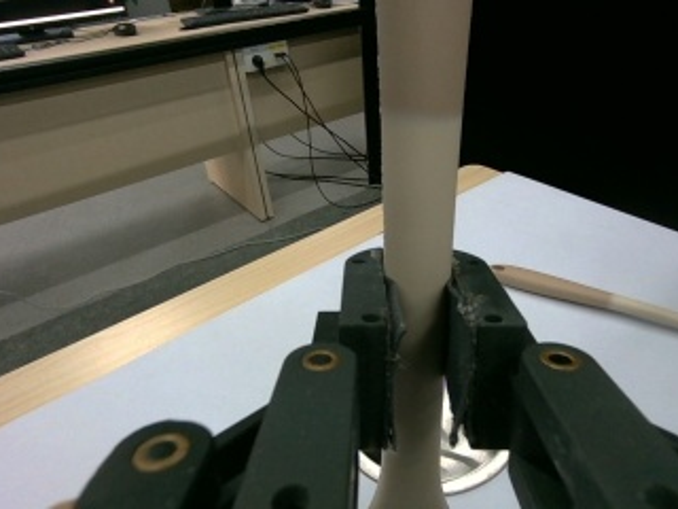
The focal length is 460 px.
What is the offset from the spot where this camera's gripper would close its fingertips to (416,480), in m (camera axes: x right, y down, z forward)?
(0.001, 0.049, 0.001)

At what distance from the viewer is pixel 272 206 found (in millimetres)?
1981

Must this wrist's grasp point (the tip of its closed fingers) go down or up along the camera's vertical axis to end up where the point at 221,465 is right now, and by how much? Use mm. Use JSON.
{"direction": "down", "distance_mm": 22}

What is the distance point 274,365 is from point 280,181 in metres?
1.941

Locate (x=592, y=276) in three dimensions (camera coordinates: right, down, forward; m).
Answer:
(0.265, 0.023, 0.460)

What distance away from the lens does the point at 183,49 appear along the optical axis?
1.038m

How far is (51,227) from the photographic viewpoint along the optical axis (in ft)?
6.960

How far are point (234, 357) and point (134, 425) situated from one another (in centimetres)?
9.3

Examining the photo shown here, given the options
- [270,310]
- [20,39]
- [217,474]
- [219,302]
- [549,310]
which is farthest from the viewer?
[20,39]

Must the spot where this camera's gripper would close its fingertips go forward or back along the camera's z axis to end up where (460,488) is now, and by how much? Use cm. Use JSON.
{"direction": "forward", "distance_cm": 18.3}

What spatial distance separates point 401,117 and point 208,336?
41.2 cm

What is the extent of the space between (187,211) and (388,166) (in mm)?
2173

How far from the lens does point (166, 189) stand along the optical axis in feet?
7.685

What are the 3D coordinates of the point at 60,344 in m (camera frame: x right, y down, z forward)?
(-0.853, 0.277, 1.473)

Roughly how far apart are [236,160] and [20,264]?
93.7cm

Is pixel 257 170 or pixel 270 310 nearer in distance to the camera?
pixel 270 310

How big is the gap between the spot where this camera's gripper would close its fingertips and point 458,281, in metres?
0.021

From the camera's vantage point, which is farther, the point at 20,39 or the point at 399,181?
the point at 20,39

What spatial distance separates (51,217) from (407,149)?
2519 mm

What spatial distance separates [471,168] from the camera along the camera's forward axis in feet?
2.354

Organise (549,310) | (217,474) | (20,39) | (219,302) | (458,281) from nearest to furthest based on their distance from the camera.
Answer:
(217,474)
(458,281)
(549,310)
(219,302)
(20,39)

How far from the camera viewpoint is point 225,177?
2141 mm

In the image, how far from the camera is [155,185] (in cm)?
240.2

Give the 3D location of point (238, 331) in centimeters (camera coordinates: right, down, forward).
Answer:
(-9.6, 7.5, 45.4)

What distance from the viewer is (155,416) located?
0.383m

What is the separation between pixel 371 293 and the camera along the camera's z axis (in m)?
0.089

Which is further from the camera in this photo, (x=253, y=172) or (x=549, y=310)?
(x=253, y=172)
